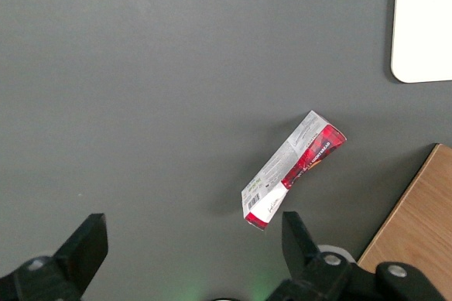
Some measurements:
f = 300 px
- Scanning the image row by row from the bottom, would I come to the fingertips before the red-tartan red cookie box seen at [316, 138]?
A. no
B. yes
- B.
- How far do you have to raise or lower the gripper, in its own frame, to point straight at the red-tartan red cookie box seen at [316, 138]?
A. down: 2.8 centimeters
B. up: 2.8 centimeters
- A.
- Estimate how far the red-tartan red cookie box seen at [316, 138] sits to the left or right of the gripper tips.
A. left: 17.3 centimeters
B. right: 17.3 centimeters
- B.
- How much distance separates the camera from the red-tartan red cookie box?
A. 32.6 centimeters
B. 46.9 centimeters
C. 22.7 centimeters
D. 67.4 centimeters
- B.
